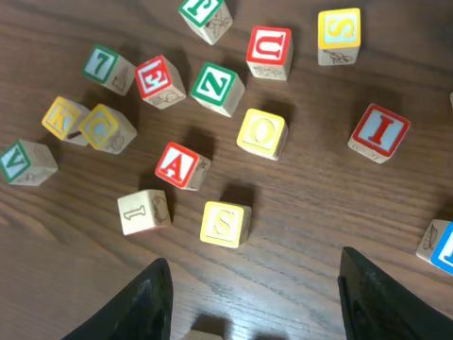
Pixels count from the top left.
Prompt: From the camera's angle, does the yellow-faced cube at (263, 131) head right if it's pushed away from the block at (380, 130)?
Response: no

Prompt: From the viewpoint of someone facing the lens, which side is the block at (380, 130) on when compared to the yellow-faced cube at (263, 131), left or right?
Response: left

